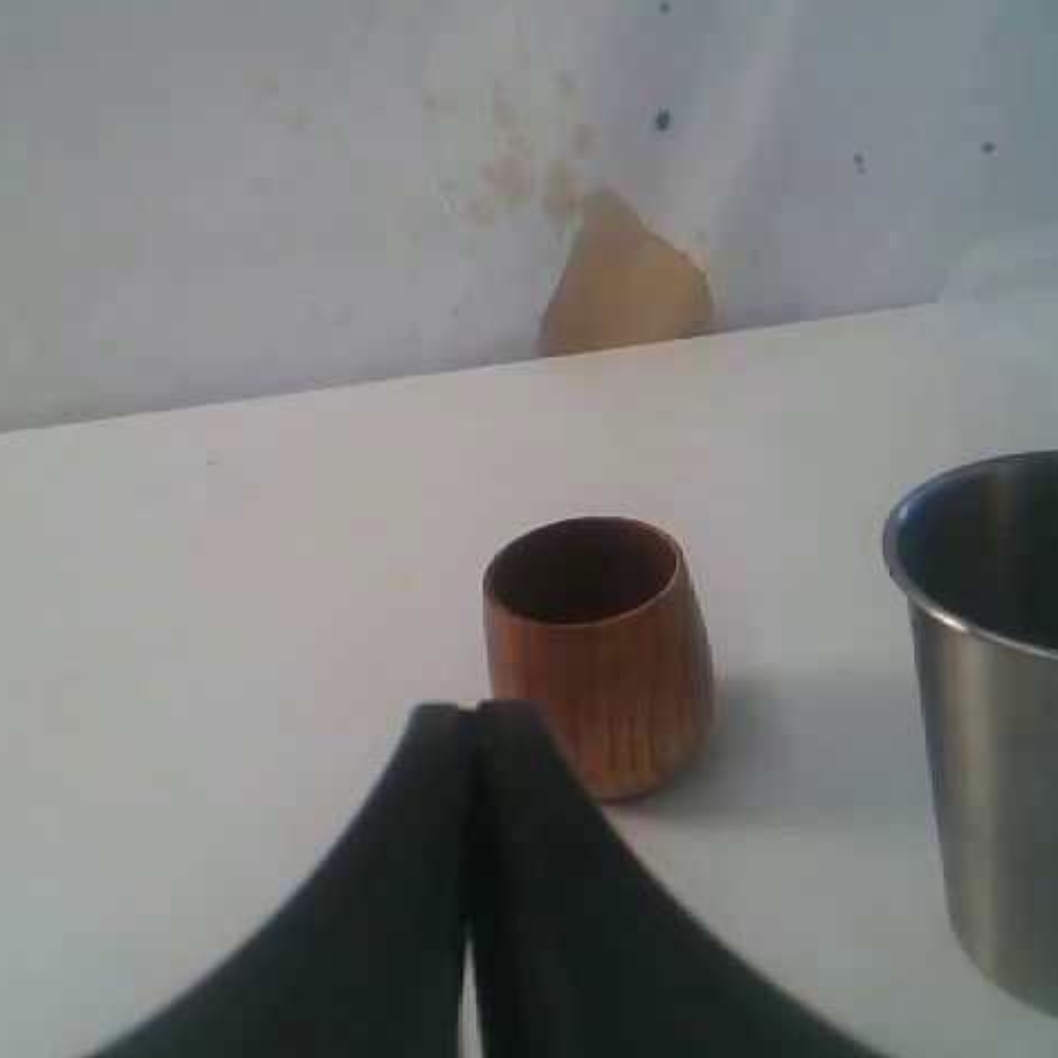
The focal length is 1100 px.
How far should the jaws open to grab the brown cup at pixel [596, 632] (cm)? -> 6.8 cm
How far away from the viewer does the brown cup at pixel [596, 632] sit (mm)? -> 319 mm
